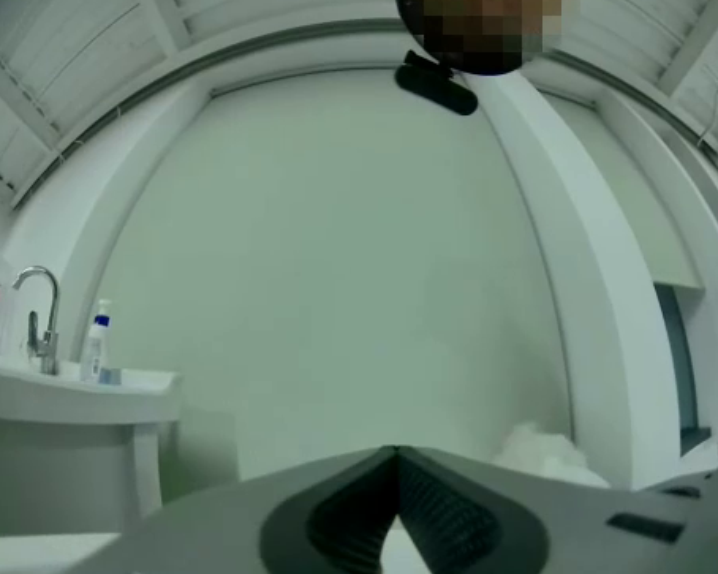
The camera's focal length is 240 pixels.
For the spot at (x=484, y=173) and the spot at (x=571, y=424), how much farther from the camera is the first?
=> 0.341 meters.
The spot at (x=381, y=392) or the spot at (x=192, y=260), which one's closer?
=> The spot at (x=381, y=392).
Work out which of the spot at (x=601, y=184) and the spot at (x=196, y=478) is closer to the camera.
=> The spot at (x=196, y=478).
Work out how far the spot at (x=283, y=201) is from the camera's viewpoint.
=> 0.680 meters.
